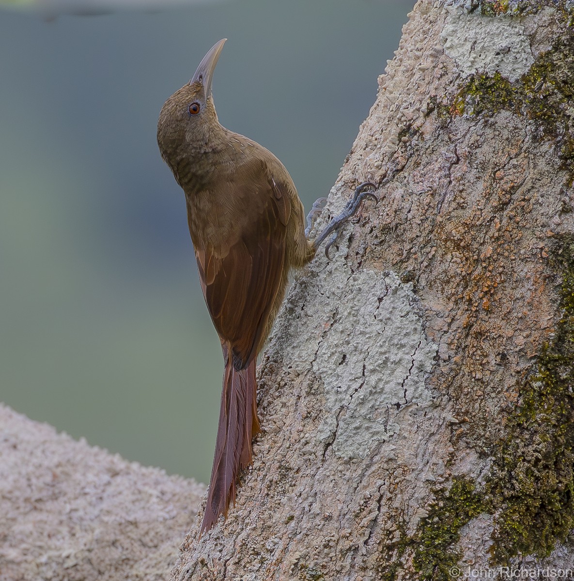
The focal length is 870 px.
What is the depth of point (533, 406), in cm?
33.8
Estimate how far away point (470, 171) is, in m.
0.350
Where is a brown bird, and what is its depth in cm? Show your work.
Position in the image: (238, 254)
Edge pixels: (224, 41), (234, 502)
Apparent span = √((234 − 224)² + (502 − 41)²) = 461 px
Actual span ≈ 23.0 cm
Depth = focal length × actual span ÷ apparent span = 870 × 23.0 ÷ 461 = 43.4 cm
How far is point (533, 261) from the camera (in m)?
0.340
